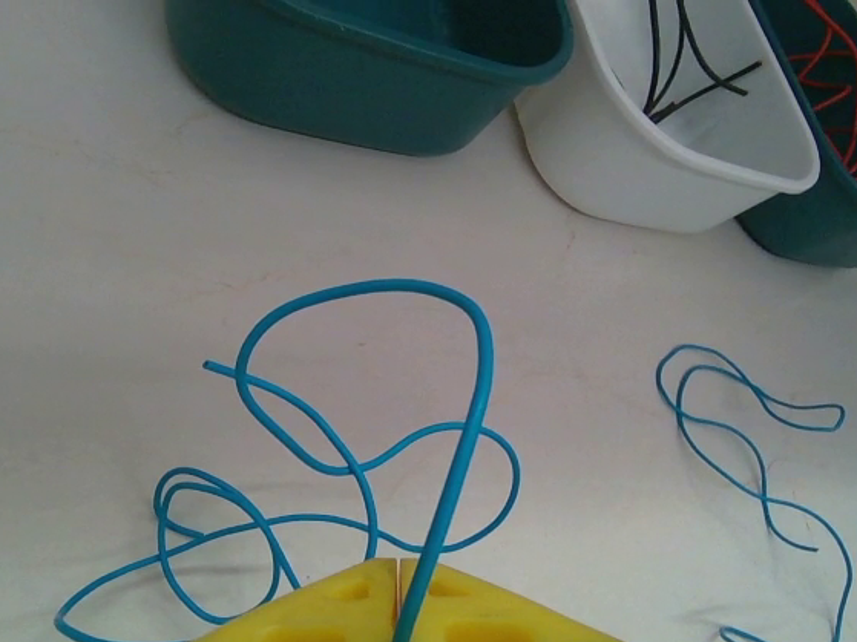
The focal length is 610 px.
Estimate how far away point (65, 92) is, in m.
0.206
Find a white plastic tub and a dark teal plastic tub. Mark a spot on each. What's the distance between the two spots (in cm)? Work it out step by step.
White plastic tub: pixel (666, 170), depth: about 26.7 cm
Dark teal plastic tub: pixel (361, 92), depth: about 21.9 cm
Offset across the image: about 13.4 cm
Depth offset = 26.7 - 21.9 = 4.8 cm
Straight-line distance = sqrt(offset across the image^2 + depth offset^2) = sqrt(13.4^2 + 4.8^2) = 14.2 cm
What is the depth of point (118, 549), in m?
0.162
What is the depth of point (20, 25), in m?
0.209
